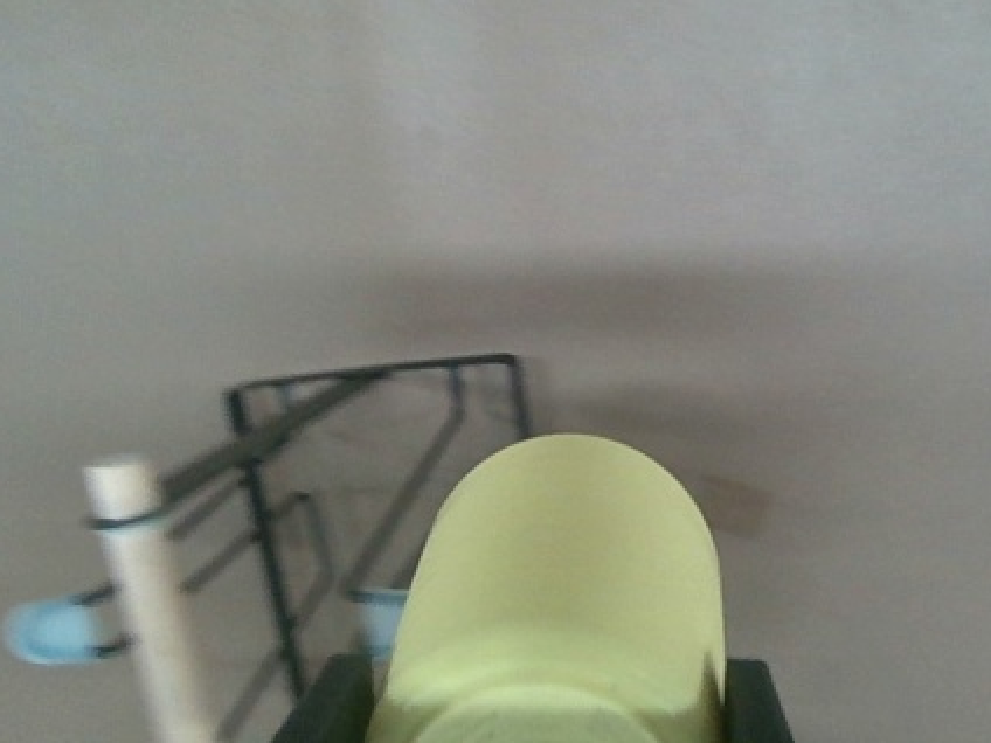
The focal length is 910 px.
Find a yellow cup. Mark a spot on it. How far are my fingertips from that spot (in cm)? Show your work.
Where the fingertips would meet: pixel (554, 701), depth ≈ 16.4 cm
Yellow cup: pixel (552, 709), depth ≈ 13.1 cm
Forward = object depth − fingertip depth = 13.1 − 16.4 = -3.3 cm
Right of the fingertips ≈ 0.2 cm
Down from the fingertips ≈ -1.1 cm
Straight-line distance = √(forward² + right² + down²) = √((-3.3)² + 0.2² + (-1.1)²) = 3.5 cm
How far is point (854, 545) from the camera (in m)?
0.387
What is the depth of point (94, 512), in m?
0.428
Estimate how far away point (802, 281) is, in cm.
36.6
